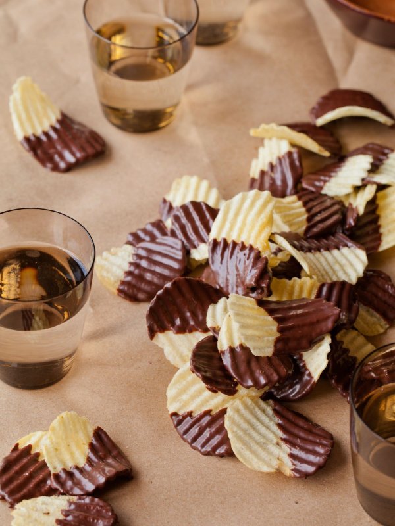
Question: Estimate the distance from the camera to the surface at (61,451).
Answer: Roughly 59.9 centimetres.

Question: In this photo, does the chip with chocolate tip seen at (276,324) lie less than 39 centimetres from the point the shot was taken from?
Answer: no

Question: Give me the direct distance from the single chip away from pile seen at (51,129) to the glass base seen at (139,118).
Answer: roughly 5.8 centimetres

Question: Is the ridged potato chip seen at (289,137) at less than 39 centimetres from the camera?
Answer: no

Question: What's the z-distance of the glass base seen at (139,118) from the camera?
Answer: It's about 76.7 centimetres away.

